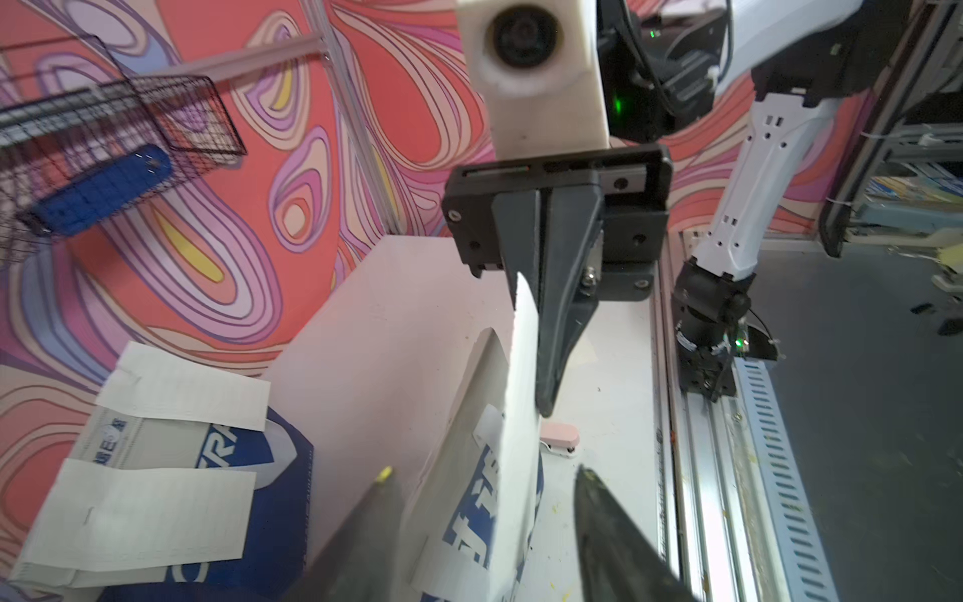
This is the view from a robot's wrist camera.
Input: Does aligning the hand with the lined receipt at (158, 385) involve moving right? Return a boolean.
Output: False
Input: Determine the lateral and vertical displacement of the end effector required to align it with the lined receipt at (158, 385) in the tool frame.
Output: Left: 12.9 inches, down: 5.6 inches.
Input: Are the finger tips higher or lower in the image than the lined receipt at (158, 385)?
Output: Lower.
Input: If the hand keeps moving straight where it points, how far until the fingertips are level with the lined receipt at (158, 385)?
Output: 8.0 inches.
